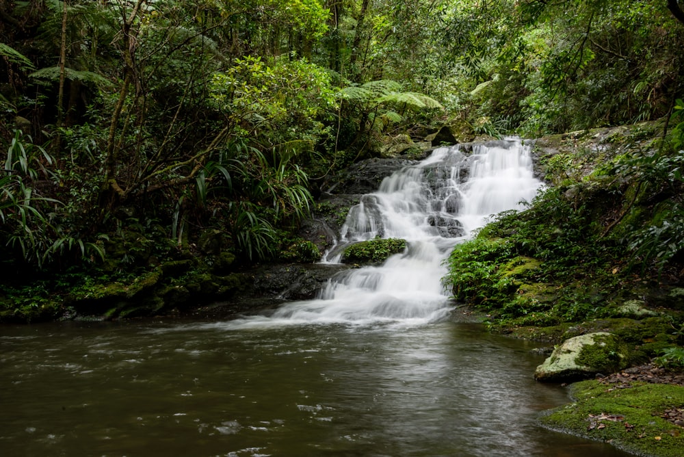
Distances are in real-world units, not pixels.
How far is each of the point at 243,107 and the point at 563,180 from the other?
23.4ft

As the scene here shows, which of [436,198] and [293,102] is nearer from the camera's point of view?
[293,102]

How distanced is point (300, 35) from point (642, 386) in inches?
486

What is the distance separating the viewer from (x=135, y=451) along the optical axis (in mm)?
2650

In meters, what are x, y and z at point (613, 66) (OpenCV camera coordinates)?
(5.59, -3.33, 9.41)

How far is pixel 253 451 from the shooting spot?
2697mm

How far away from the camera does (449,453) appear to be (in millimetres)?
2742

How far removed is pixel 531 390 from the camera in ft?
13.0

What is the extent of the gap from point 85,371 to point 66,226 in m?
4.11

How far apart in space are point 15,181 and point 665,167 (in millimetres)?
8718

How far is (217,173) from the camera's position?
9.45 m

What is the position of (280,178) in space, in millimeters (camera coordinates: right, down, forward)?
(-1373, -1100, 10148)

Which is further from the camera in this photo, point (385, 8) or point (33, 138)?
point (385, 8)

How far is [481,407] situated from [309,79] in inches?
252

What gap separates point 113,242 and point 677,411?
789cm

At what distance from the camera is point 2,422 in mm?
3082

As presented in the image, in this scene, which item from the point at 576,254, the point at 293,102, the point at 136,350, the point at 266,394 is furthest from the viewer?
the point at 293,102

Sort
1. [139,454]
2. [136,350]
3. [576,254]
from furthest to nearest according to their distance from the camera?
[576,254], [136,350], [139,454]

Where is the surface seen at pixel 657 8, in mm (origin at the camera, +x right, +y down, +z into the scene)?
(4406, -3069, 6387)

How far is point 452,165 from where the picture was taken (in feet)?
45.5

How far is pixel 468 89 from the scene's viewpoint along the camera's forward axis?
790 inches

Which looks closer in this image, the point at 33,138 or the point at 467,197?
the point at 33,138

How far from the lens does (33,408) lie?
3.33 meters
